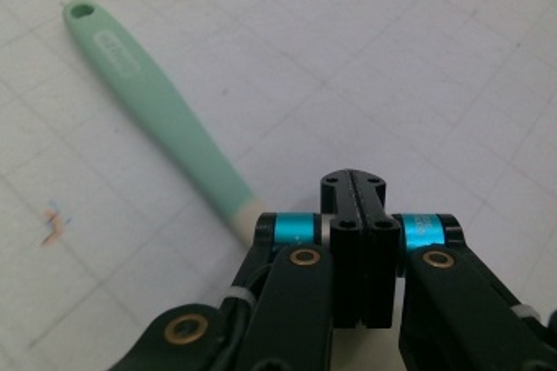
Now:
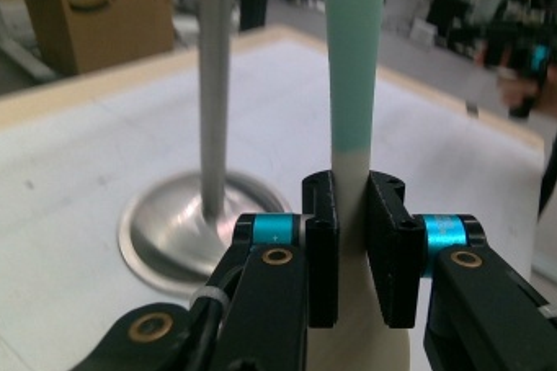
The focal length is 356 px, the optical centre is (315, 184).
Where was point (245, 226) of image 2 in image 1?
on the gripper
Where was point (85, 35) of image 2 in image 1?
out of view
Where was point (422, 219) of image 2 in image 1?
on the gripper
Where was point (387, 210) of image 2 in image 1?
on the gripper
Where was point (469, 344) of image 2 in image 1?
on the gripper
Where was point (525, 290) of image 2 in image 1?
on the gripper
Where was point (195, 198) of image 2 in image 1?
out of view
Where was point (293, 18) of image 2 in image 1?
out of view
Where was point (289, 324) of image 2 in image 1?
on the gripper
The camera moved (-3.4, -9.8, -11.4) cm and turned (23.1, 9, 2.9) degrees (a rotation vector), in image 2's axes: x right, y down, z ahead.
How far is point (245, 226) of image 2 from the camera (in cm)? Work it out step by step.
Same point in image 1: it moves with the camera, so can't triangulate
Depth by eye ≈ 8.2 cm
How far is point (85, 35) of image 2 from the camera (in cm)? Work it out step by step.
Same point in image 1: out of view, so can't triangulate
Depth by eye ≈ 145.1 cm
